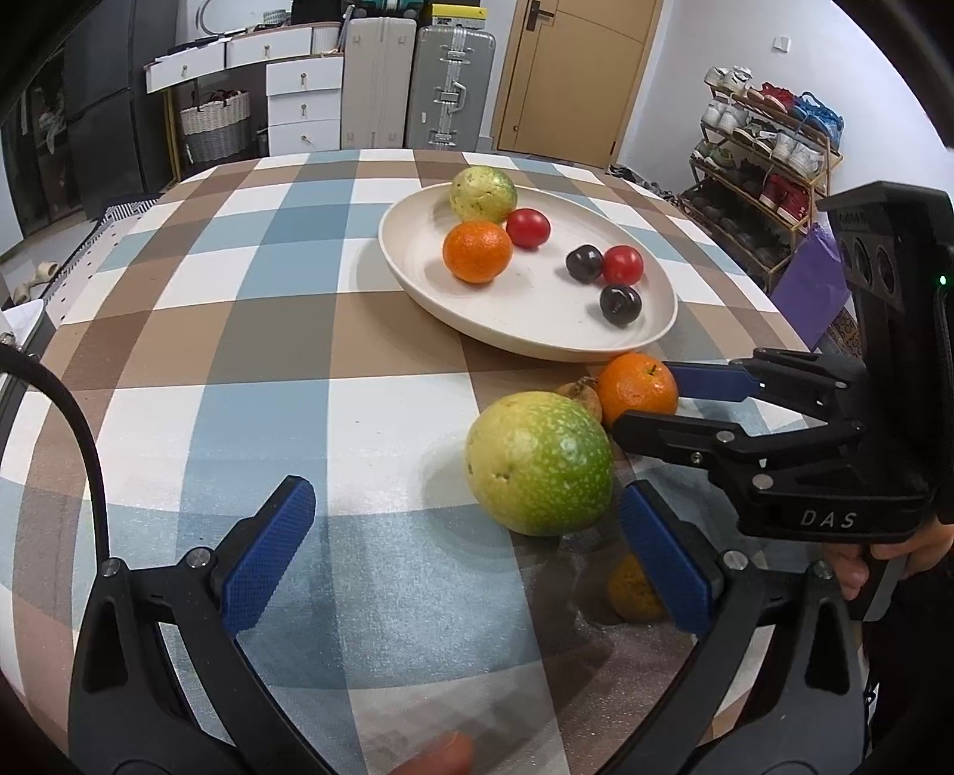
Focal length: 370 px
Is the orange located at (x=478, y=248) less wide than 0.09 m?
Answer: Yes.
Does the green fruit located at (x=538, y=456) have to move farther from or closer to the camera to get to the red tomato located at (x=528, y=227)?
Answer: Farther.
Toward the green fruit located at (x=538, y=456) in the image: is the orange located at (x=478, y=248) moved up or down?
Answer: Down.
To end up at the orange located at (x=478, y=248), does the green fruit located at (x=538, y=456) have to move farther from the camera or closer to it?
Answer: Farther.
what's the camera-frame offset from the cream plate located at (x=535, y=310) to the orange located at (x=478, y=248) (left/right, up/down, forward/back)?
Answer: 0.033 m left, then 0.031 m up, then 0.017 m back.
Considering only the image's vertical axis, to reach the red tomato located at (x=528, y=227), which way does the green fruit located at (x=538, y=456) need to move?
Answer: Up.
